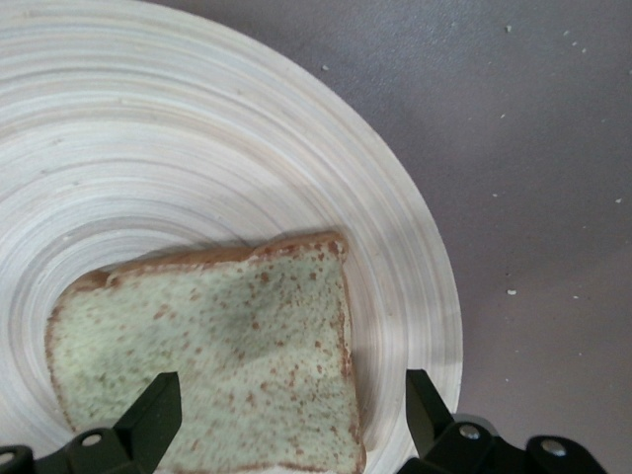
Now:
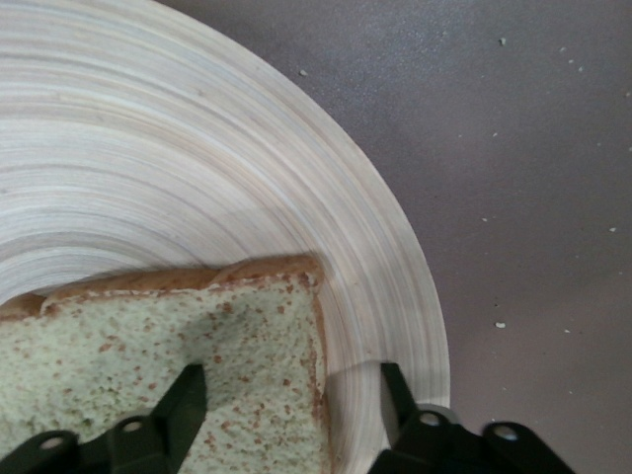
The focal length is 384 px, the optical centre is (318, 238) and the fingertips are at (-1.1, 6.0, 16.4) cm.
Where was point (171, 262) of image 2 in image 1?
[214, 240]
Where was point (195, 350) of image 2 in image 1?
[235, 317]
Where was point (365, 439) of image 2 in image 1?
[389, 392]
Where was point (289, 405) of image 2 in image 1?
[321, 365]
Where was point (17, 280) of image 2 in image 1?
[87, 259]
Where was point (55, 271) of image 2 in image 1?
[118, 250]
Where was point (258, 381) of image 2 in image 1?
[292, 344]
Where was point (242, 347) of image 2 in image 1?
[278, 313]
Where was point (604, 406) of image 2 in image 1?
[613, 366]
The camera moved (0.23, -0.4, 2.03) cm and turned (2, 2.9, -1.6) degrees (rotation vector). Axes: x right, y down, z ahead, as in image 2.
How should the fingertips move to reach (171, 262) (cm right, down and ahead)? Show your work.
In image 1: (214, 240)
Lens distortion: small
With the camera's turn undone = (214, 240) rotated by (-2, -2.9, 1.6) degrees = (193, 250)
Shift in x = 193 - 171 = 22 px
Pixels from centre = 193 - 318 = -125 px
Depth = (focal length × move right - pixels from centre × move ahead) / shift = (384 × 0.23 - (-125) × 2.03) / 22 = (88.32 - (-253.75)) / 22 = 342.07 / 22 = 15.5 cm
Right of the camera = (x - centre x) × depth / focal length = (171 - 318) × 15.5 / 384 = -5.9 cm
Down from the camera = (y - centre y) × depth / focal length = (262 - 238) × 15.5 / 384 = 1.0 cm
From the fingertips = (right, down, depth) - fingertips = (-5.9, 1.0, 15.5) - (-1.1, 6.0, 16.4) = (-4.8, -5.0, -0.9) cm
Would closing now pinch that exact spot? no
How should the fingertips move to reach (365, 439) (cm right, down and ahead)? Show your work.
In image 1: (389, 392)
Lens distortion: small
With the camera's turn undone = (389, 392) rotated by (-2, -2.9, 1.6) degrees = (365, 408)
Shift in y = 408 - 439 = -31 px
Pixels from centre = 408 - 238 = 170 px
Depth = (focal length × move down - pixels from centre × move ahead) / shift = (384 × (-0.4) - 170 × 2.03) / (-31) = (-153.6 - 345.1) / (-31) = -498.7 / (-31) = 16.1 cm
Right of the camera = (x - centre x) × depth / focal length = (365 - 318) × 16.1 / 384 = 2.0 cm
Down from the camera = (y - centre y) × depth / focal length = (439 - 238) × 16.1 / 384 = 8.4 cm
From the fingertips = (right, down, depth) - fingertips = (2.0, 8.4, 16.1) - (-1.1, 6.0, 16.4) = (3.1, 2.4, -0.3) cm
Would closing now pinch that exact spot? no
